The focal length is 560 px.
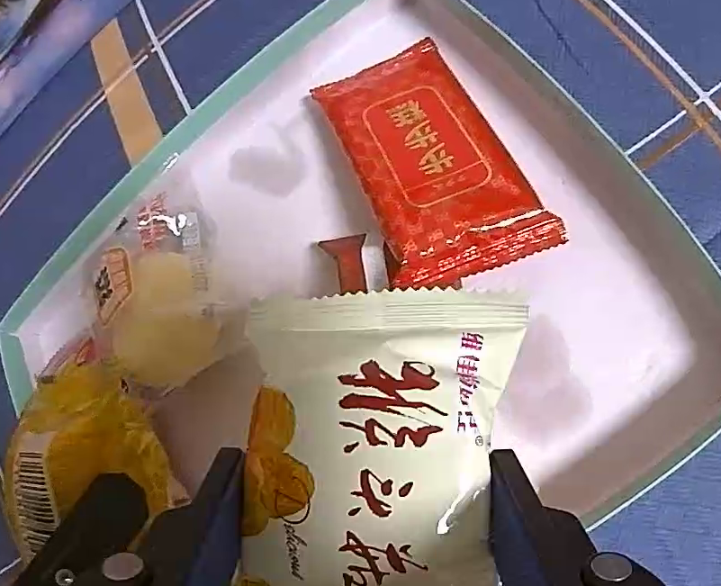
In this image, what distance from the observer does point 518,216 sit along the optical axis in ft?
0.581

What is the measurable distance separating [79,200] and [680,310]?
1.038 feet

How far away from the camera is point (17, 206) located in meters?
0.325

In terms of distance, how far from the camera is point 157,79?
0.294 metres

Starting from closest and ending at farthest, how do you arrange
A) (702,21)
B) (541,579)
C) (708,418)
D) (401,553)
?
(541,579) < (401,553) < (708,418) < (702,21)

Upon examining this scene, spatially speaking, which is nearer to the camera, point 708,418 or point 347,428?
point 347,428

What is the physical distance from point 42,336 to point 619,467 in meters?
0.303

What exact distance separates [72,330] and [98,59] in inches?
7.29

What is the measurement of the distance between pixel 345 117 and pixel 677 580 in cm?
22.7

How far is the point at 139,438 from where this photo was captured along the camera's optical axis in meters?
0.142

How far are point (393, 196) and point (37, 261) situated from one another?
24.2 cm

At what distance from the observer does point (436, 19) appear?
230 millimetres

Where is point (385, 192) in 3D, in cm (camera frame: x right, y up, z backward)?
(0.9, 3.6, -19.6)

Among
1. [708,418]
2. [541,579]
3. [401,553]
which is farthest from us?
[708,418]

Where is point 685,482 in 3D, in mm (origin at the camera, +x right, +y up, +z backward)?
(119, -68, -169)

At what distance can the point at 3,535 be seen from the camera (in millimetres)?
286

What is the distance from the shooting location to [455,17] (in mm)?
215

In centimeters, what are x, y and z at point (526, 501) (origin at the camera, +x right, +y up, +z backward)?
(3.0, -3.7, -9.1)

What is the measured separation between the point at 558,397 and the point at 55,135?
34.0cm

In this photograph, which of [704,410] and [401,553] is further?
[704,410]

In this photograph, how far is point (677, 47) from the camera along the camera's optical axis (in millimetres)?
195

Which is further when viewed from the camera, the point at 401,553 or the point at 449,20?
the point at 449,20

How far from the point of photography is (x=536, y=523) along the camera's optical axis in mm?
85
